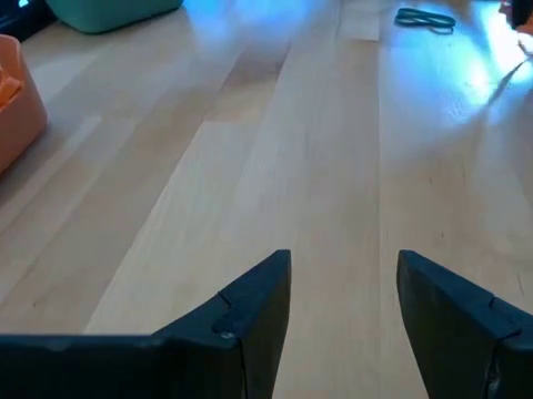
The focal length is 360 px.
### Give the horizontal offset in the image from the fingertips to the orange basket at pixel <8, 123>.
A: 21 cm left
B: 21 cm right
A: 21 cm left

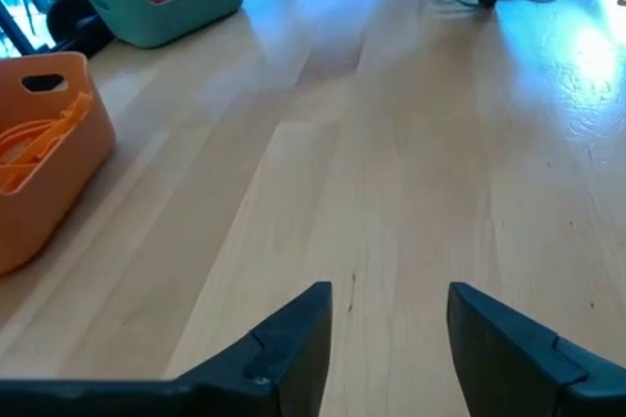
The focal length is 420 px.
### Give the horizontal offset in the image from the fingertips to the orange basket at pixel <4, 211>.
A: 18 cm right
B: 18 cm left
B: 18 cm left

